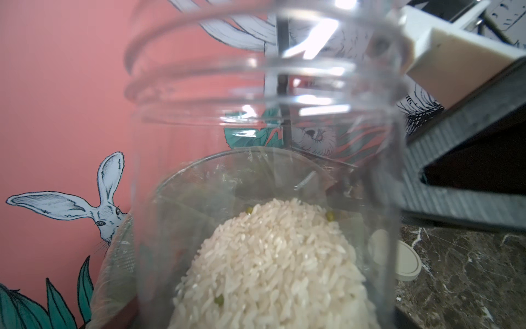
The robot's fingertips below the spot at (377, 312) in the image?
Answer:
No.
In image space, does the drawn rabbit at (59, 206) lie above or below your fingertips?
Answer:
Above.
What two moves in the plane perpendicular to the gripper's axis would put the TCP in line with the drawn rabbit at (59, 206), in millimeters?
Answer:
367 millimeters left / 137 millimeters down.
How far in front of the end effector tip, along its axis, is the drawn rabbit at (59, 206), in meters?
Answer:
About 0.204 meters.
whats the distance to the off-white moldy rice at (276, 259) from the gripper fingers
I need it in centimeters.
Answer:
About 3.5 centimeters.
